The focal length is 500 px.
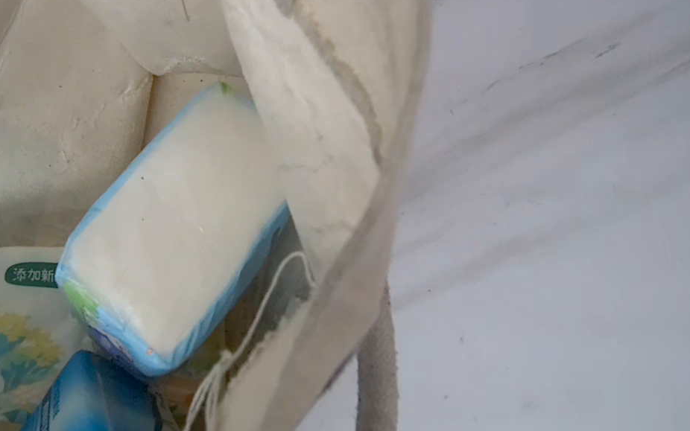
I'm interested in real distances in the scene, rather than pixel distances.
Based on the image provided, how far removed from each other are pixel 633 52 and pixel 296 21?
0.371 meters

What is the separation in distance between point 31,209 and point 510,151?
0.309 m

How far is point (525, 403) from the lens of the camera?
0.348m

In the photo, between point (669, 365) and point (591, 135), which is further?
point (591, 135)

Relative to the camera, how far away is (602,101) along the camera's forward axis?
392mm

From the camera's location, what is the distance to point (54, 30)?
0.724 ft

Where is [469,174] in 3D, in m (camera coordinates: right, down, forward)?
(0.078, -0.026, 0.378)

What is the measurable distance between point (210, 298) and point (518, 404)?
25.0 centimetres

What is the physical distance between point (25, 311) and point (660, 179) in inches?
15.17

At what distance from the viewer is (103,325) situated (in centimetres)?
15.4

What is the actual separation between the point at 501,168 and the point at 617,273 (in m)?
0.089

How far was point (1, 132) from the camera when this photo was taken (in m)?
0.213

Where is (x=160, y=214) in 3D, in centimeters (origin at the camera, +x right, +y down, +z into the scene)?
(-6.3, 0.0, 16.2)

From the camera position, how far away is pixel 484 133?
0.385 meters

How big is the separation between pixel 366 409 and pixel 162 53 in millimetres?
203

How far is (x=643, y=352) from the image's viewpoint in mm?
358

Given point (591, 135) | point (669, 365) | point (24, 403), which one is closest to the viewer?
point (24, 403)

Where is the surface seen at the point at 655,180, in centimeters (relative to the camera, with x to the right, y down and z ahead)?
(18.5, -2.0, 38.2)

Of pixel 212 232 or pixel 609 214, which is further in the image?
pixel 609 214

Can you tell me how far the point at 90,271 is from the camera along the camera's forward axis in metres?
0.150

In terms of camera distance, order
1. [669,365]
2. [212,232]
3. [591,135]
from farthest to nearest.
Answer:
1. [591,135]
2. [669,365]
3. [212,232]

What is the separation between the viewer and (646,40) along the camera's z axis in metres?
0.402

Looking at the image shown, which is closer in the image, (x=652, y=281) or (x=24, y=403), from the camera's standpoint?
(x=24, y=403)
